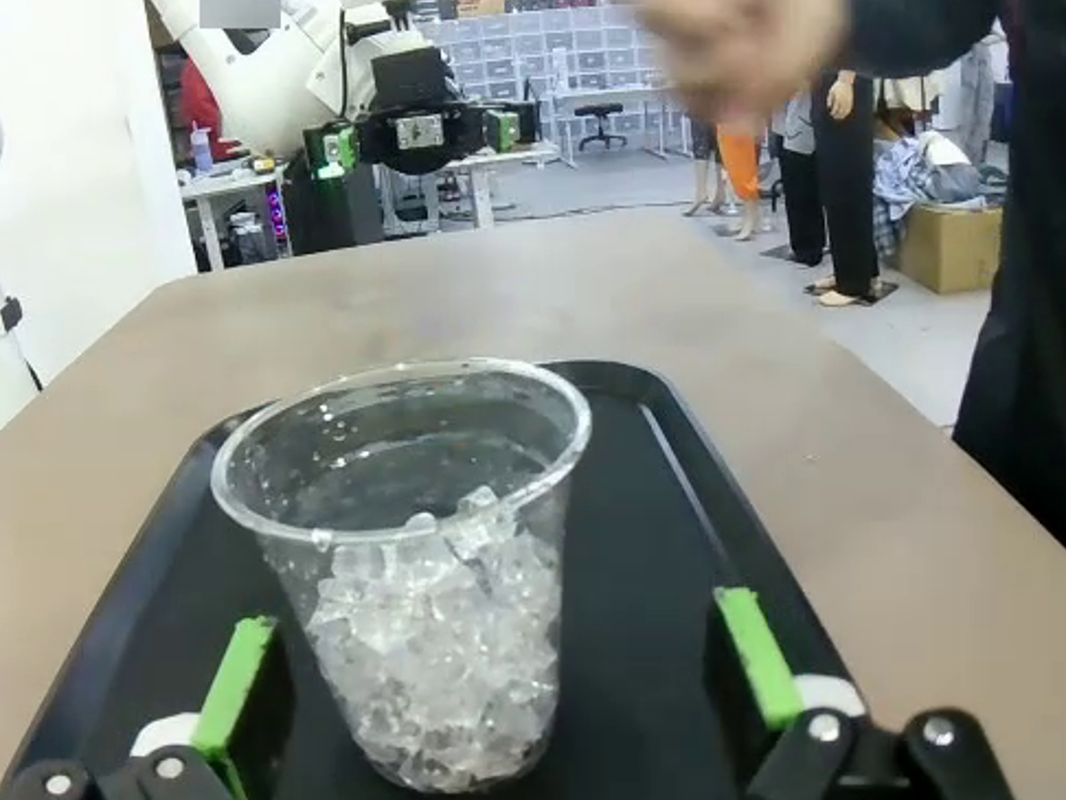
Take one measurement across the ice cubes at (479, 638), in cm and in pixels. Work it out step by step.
Real span ≈ 6.1 cm
Endpoints: (339, 695), (558, 606)
Apparent span = sqrt((558 - 339)^2 + (695 - 606)^2) = 236 px
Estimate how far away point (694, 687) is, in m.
0.230
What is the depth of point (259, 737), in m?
0.118
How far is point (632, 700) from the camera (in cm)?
23.0
